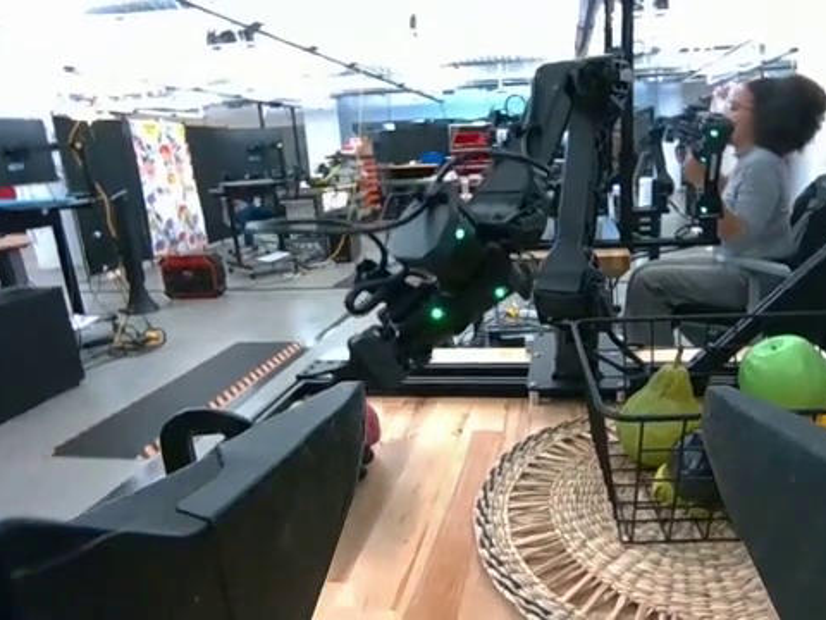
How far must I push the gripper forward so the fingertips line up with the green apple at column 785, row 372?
33.4 centimeters

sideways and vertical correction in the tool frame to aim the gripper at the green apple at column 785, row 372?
23.7 centimeters right, then 15.4 centimeters down

